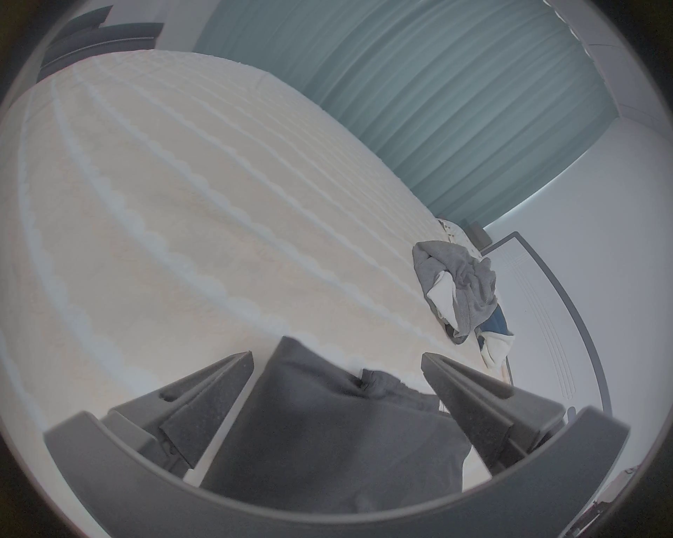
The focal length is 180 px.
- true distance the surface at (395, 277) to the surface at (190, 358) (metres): 0.288
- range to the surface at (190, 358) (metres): 0.085
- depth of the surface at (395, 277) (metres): 0.298
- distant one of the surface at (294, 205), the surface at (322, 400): surface at (294, 205)
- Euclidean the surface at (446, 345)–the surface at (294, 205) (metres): 0.362
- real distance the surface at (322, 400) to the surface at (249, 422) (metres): 0.050
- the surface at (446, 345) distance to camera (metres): 0.305
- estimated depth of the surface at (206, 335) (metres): 0.099
